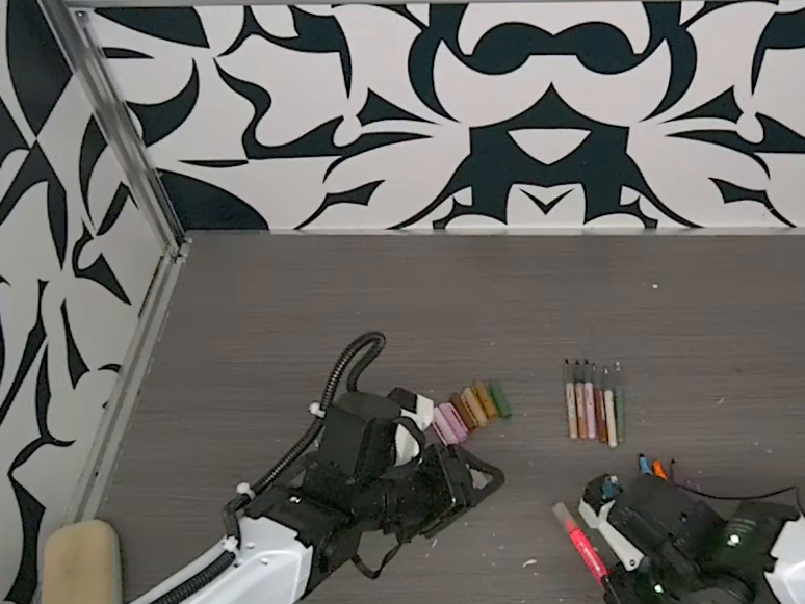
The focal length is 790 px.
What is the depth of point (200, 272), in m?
1.224
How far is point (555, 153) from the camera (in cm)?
116.8
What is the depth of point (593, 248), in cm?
126.3
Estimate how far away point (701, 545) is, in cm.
66.0
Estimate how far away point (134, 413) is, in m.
1.074
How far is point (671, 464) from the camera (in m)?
0.976
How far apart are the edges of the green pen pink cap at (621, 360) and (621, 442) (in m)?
0.116
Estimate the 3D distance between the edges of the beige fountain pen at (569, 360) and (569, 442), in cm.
11.7
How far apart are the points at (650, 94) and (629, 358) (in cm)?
36.5
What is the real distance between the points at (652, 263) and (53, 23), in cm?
88.7
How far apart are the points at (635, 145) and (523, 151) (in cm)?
16.5
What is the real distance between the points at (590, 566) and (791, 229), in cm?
69.1
